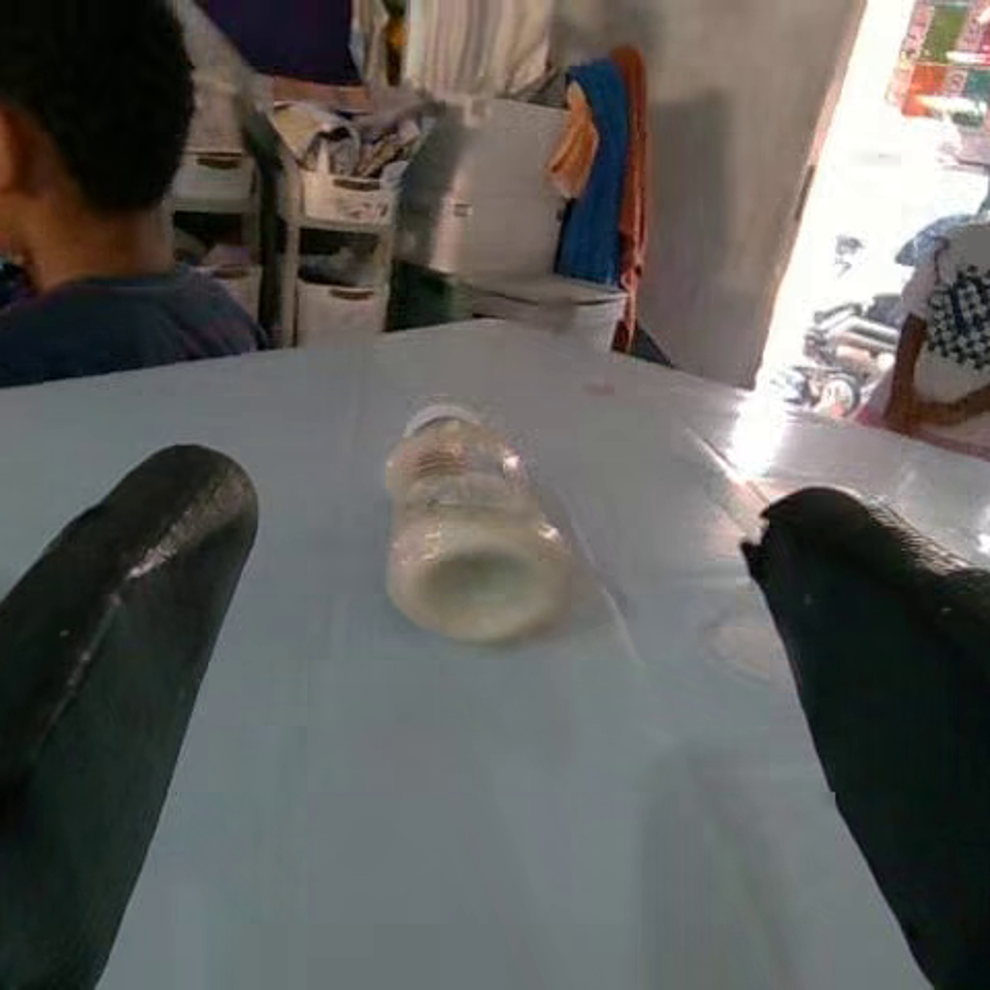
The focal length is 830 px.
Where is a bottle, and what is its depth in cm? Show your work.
Pixel: (477, 557)
Endpoints: (395, 526), (550, 523)
Apparent size = √((550 - 395)² + (526 - 523)²) = 155 px
Real size ≈ 5.6 cm
Distance from the camera = focal length × real size / apparent size = 830 × 5.6 / 155 = 30.0 cm
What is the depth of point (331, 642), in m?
0.251
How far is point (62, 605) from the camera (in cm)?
6.7
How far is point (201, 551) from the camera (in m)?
0.086
